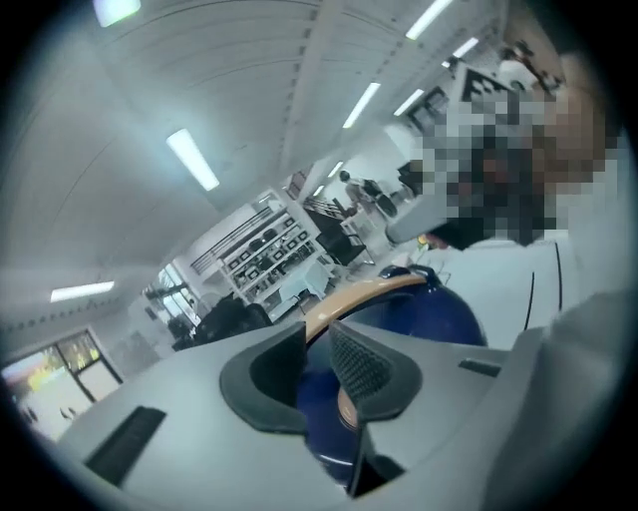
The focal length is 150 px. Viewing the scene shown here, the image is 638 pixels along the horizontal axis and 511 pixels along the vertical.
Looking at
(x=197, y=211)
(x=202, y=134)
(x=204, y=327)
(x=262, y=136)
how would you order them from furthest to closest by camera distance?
(x=197, y=211) > (x=262, y=136) > (x=202, y=134) > (x=204, y=327)

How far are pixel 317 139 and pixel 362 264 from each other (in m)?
3.107

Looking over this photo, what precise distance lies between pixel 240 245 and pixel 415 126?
6.917 m

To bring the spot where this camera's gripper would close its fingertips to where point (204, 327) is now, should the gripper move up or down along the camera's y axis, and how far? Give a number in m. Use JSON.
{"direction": "down", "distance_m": 0.407}

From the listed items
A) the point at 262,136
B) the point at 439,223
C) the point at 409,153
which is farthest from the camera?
the point at 409,153

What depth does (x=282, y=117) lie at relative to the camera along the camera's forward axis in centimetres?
190.3

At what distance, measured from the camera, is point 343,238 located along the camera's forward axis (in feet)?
8.515

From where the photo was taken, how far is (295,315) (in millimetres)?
2742

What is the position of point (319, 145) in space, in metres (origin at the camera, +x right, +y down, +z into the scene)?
(0.067, -2.786, 3.526)

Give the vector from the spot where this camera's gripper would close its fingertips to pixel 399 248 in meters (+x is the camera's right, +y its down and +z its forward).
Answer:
(1.405, -0.088, 2.286)

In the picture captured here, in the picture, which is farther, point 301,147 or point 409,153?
point 409,153

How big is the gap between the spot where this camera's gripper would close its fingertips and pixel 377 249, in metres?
3.077

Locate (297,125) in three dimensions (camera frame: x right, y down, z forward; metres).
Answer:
(-0.331, -2.131, 2.124)

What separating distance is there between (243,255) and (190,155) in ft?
6.775

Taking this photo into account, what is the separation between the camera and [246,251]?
2865mm

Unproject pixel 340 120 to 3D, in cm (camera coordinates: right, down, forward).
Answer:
(55.5, -307.0, 288.4)

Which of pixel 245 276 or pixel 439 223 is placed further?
pixel 245 276

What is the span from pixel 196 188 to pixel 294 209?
2091 millimetres

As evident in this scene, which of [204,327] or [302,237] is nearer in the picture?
[204,327]

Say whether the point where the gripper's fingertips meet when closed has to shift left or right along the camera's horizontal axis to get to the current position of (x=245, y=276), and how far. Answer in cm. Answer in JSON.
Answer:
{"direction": "left", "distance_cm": 146.4}

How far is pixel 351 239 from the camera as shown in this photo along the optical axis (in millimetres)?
2639

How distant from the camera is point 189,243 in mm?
2738

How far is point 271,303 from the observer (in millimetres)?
3567

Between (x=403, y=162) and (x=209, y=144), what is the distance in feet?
16.226

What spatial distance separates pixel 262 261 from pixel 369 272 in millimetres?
2065

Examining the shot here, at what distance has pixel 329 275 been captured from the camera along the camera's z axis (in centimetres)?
267.8

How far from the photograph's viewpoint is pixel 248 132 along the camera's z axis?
1.771 meters
